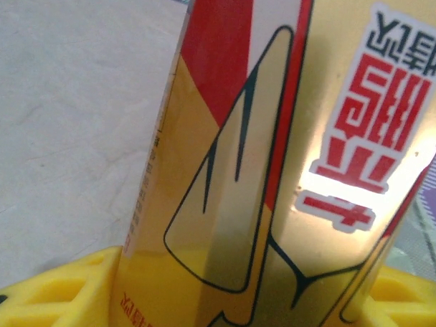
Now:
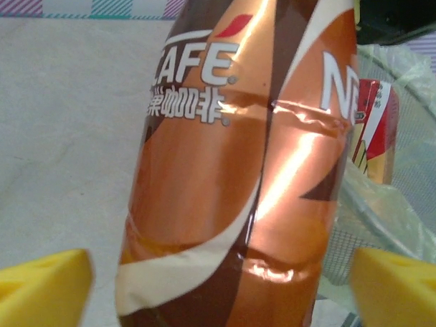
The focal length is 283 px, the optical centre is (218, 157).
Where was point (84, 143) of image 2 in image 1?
[54, 109]
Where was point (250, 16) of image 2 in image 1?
moved
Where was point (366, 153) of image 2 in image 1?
hidden
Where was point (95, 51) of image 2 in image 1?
[79, 6]
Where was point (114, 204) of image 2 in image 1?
[77, 182]
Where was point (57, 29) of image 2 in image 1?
out of view
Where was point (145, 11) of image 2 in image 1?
out of view
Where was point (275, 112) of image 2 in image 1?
moved
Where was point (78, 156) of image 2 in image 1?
[44, 122]
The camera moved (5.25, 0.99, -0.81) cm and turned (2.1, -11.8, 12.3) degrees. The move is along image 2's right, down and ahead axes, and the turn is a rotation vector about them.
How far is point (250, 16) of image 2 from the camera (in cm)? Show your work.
Same point in image 1: it moved, so can't triangulate
Estimated depth ≈ 7.4 cm
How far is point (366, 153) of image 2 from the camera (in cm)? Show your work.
Same point in image 1: hidden, so can't triangulate
Estimated depth ≈ 24.5 cm
